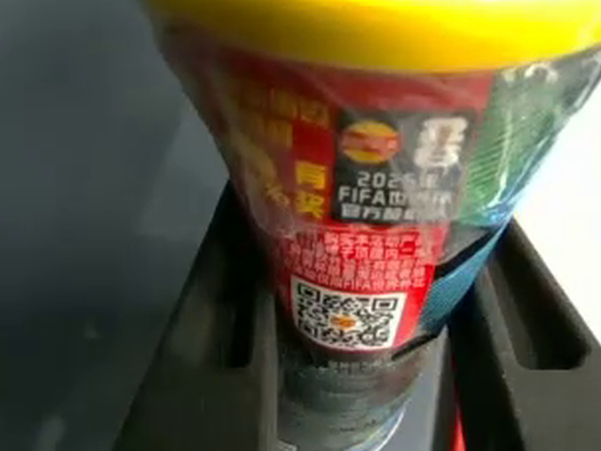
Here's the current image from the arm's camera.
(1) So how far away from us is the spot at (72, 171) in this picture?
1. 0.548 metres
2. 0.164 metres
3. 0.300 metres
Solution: 3
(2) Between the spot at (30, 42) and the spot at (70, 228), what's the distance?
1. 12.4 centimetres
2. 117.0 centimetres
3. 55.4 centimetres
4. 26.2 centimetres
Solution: 1
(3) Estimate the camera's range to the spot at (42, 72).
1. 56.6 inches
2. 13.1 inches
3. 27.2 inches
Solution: 2
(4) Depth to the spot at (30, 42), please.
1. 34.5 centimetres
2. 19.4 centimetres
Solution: 1
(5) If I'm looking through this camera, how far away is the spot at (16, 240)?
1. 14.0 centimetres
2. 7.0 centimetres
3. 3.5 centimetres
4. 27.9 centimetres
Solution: 4
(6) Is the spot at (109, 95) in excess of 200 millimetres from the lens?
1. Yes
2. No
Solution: 1
